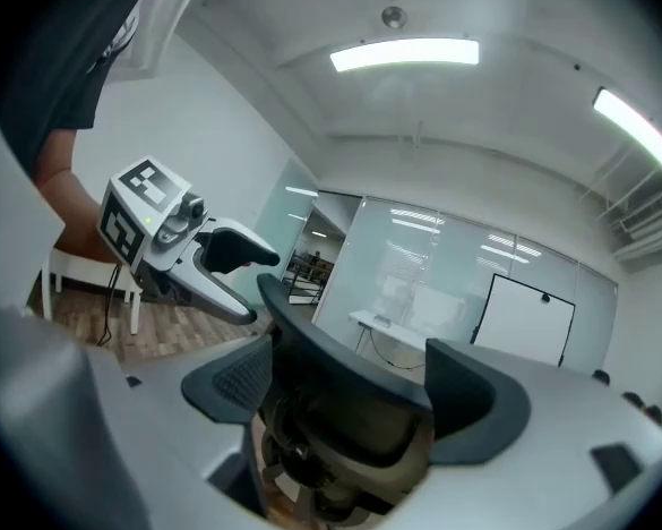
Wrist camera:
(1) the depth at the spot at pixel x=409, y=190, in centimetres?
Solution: 214.9 cm
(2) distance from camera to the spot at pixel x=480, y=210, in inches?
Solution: 65.5 in
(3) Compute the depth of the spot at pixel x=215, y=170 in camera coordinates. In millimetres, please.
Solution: 1586 mm
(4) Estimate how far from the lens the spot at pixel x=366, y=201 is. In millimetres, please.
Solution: 2437 mm
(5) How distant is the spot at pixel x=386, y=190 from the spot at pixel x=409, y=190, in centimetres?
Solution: 33.1 cm
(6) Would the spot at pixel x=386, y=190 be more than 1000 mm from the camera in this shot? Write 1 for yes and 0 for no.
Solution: 1
